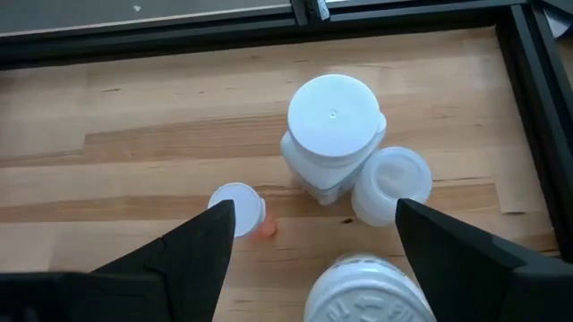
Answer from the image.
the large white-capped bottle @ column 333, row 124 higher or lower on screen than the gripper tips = higher
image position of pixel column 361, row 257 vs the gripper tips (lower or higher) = lower
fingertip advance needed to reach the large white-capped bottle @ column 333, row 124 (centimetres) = 2.3
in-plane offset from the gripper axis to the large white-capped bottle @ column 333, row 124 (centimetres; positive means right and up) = (0.6, 2.7)
